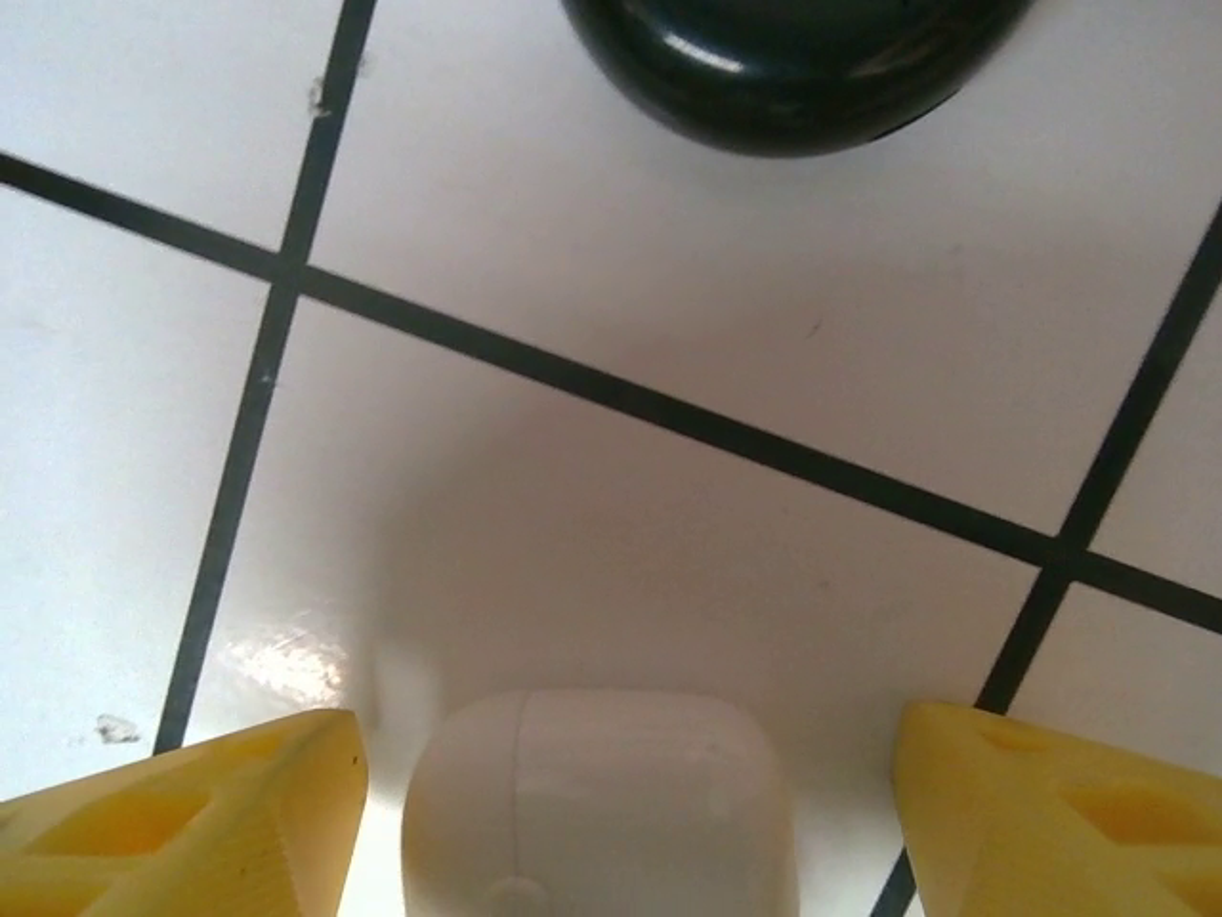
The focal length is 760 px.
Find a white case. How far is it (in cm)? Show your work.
Location: (596, 803)
Endpoints: (407, 803), (789, 803)
Apparent span = 789 - 407 = 382 px
Physical span ≈ 4.6 cm
Distance from the camera = focal length × physical span / apparent span = 760 × 4.6 / 382 = 9.2 cm
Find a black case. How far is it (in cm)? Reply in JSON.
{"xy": [793, 67], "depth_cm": 6.9}
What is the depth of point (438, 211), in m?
0.090
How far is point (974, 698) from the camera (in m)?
0.091
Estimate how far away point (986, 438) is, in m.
0.086
